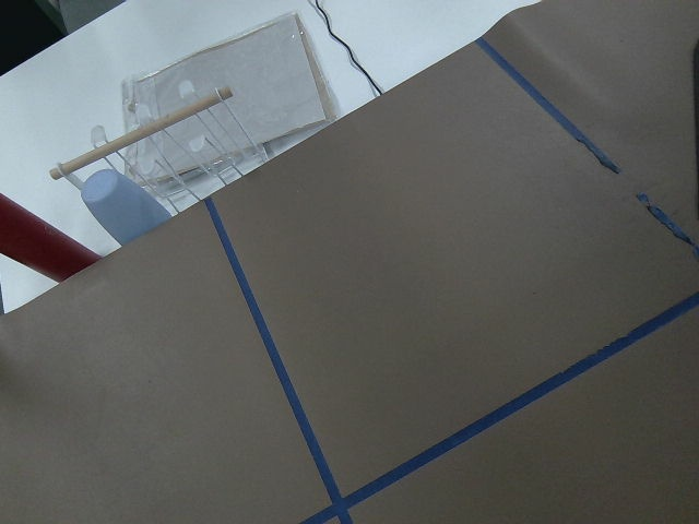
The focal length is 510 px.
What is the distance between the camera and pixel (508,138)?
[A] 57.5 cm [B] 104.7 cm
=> [A]
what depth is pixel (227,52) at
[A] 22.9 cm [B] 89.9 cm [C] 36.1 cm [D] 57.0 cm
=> [B]
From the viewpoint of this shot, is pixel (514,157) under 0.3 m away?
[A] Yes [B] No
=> [B]
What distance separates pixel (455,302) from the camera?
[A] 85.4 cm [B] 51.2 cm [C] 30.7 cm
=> [B]
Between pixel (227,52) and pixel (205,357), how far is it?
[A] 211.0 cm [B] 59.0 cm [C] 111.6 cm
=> [B]
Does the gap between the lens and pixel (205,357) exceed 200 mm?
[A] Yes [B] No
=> [A]
